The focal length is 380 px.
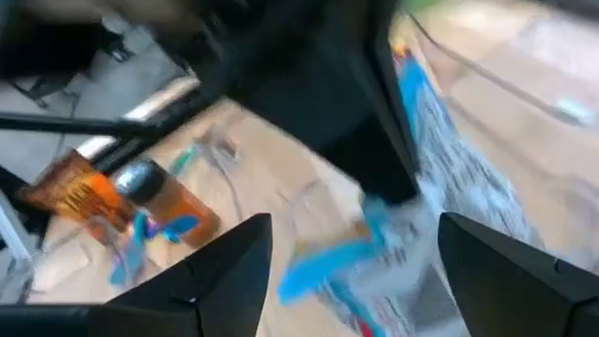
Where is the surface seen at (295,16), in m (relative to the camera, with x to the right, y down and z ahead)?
(-0.001, -0.043, 0.106)

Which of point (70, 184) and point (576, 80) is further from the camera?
point (70, 184)

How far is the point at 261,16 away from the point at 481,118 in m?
0.289

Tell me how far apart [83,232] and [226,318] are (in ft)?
1.894

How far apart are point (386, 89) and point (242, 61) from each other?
0.050 m

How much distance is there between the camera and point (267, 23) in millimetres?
108

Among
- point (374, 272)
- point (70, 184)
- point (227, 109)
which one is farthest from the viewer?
point (227, 109)

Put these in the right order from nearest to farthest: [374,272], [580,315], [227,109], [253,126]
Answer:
[580,315] → [374,272] → [253,126] → [227,109]

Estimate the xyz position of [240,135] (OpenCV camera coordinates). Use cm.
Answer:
(-8.0, -4.6, 52.1)

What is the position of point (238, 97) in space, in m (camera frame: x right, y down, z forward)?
(-0.022, -0.025, 0.135)

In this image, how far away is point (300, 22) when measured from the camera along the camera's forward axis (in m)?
0.110

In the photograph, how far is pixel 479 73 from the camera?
1.226 ft

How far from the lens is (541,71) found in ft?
1.103

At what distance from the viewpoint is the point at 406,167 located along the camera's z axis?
129 mm

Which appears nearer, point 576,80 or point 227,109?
point 576,80

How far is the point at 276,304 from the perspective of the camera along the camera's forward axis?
32.3 centimetres

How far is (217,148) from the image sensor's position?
461 mm

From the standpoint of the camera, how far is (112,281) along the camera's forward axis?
1.423ft

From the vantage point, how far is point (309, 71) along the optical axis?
0.124 m

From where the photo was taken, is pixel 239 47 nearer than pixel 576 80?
Yes

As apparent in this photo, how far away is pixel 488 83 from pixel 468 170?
25.1cm

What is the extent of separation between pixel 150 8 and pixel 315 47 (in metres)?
0.049

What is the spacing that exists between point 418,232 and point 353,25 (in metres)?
0.076
